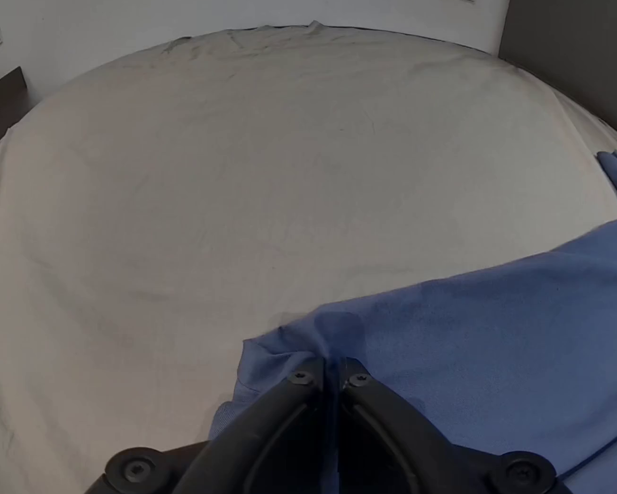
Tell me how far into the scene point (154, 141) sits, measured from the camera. 0.236 m
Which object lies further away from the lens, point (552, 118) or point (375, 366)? point (552, 118)
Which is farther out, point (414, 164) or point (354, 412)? point (414, 164)
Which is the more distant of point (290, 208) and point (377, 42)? point (377, 42)
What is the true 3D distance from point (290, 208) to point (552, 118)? 0.508 m
